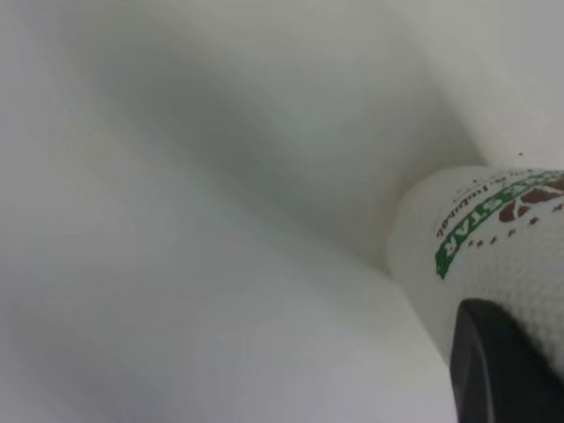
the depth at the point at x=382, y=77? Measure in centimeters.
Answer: Maybe 22.6 cm.
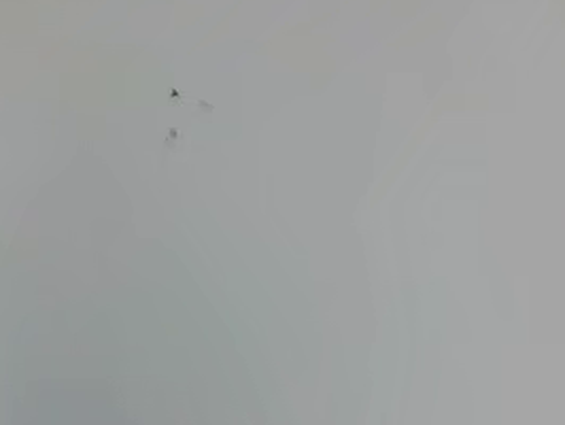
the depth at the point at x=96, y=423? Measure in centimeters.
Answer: Maybe 49.5 cm.
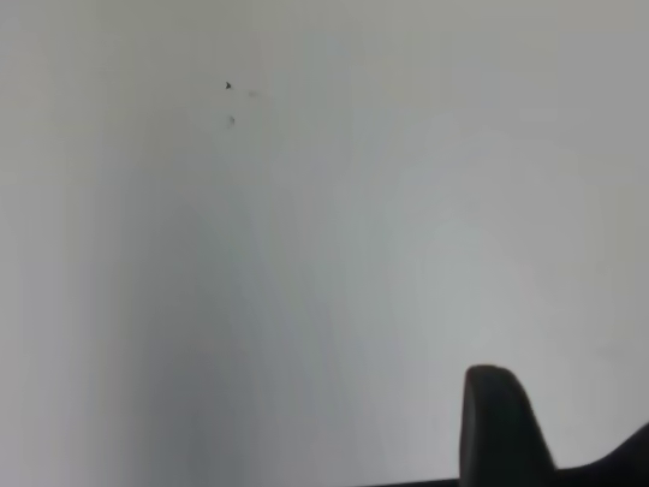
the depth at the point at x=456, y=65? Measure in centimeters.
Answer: Maybe 44.4 cm.
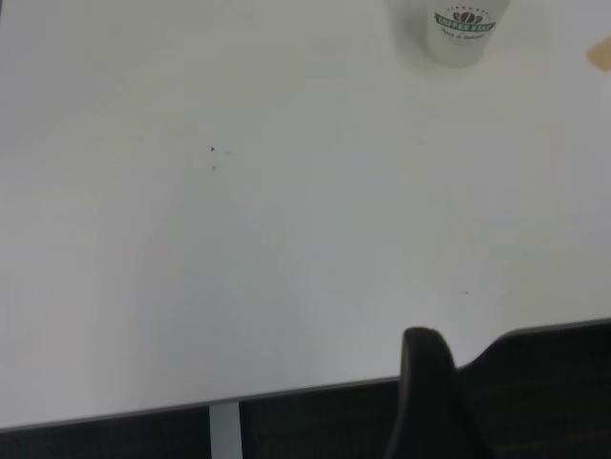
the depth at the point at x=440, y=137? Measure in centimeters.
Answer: Maybe 56.6 cm.
